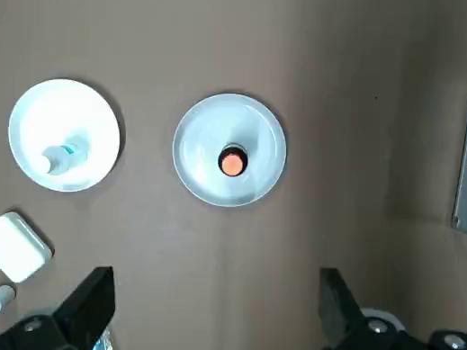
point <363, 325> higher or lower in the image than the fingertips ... lower
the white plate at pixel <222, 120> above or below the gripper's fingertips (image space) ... above
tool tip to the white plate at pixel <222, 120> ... 434 millimeters
